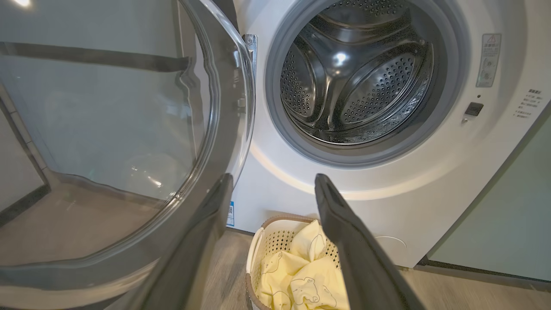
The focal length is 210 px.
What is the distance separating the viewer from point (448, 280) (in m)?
0.582

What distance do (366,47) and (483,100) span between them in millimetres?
211

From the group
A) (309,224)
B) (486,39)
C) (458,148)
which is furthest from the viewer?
(309,224)

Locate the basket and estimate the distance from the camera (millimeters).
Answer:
(258, 240), 483 millimeters

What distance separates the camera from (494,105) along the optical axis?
323 millimetres

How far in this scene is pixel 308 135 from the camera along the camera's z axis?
433mm

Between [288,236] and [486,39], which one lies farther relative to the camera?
[288,236]

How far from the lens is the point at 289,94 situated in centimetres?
39.7

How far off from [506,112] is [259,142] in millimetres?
432

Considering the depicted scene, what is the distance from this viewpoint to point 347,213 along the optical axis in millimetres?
75

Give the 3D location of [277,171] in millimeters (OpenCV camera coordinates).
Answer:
(8, 47, 488)

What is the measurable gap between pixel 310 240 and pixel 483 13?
496 millimetres

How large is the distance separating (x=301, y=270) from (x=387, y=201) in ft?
0.790

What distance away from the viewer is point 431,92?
0.346 metres

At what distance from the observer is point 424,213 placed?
454 mm

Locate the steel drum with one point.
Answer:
(357,82)

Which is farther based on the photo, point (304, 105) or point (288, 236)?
point (288, 236)

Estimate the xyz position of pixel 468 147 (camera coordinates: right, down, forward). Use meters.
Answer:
(0.347, -0.007, 0.362)

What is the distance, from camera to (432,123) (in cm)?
36.5
